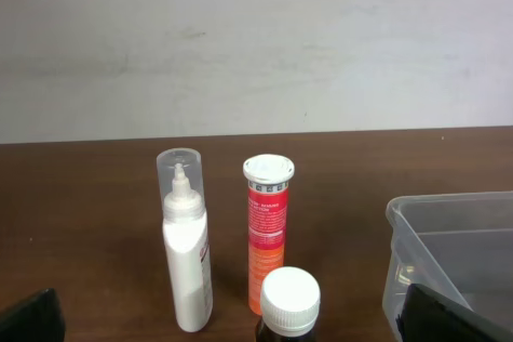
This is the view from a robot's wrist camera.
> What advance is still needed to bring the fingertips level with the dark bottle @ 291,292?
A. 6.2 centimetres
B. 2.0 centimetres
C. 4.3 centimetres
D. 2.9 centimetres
A
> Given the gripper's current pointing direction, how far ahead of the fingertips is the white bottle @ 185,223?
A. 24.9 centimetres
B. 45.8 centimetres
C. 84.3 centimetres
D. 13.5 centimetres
D
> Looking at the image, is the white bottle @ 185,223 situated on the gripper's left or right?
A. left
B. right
A
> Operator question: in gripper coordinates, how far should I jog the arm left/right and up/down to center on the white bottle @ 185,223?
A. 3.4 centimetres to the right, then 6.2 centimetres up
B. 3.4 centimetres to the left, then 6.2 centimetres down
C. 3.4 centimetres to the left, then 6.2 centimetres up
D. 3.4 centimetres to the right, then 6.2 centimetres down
B
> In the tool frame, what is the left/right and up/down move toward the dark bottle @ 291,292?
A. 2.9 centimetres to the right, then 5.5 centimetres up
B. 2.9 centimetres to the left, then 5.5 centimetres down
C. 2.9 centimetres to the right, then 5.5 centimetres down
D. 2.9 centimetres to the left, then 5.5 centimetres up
C
